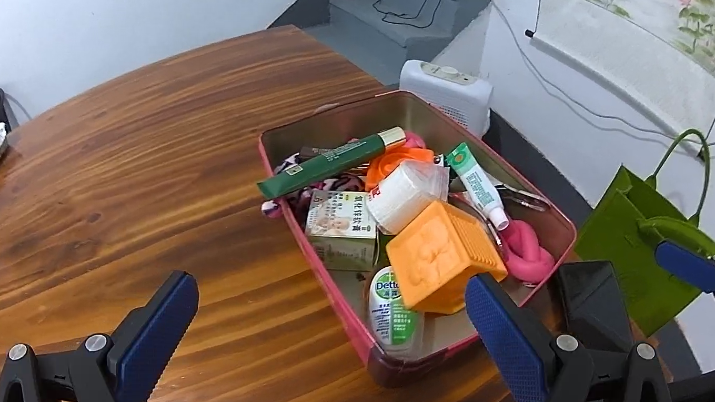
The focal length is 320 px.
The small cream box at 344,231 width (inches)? About 2.0 in across.
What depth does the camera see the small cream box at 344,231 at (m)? Estimated at 0.222 m.
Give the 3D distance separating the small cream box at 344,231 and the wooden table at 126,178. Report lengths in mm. ~305 mm
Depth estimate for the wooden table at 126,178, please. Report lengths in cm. Approximately 35.7 cm.
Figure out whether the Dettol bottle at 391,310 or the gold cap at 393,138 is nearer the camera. The closer one is the Dettol bottle.
